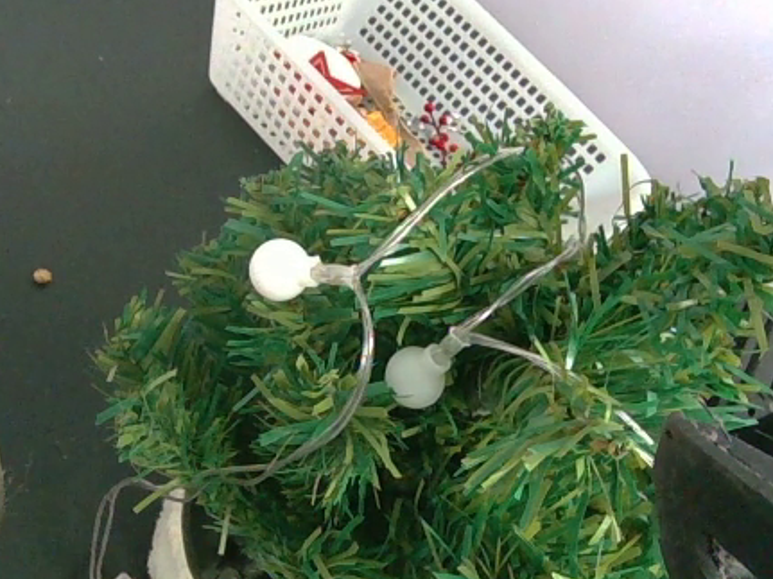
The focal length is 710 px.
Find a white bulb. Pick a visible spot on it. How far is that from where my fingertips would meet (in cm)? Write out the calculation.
Where the fingertips would meet: at (331, 458), depth ≈ 9.6 cm
White bulb: at (282, 266), depth ≈ 17.4 cm
Forward = object depth - fingertip depth = 17.4 - 9.6 = 7.8 cm
Right of the fingertips ≈ -1.2 cm
Down from the fingertips ≈ -2.1 cm
Distance = sqrt(forward^2 + right^2 + down^2) = sqrt(7.8^2 + (-1.2)^2 + (-2.1)^2) = 8.2 cm
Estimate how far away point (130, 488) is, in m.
0.344
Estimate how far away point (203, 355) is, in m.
0.207
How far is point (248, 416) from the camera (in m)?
0.201
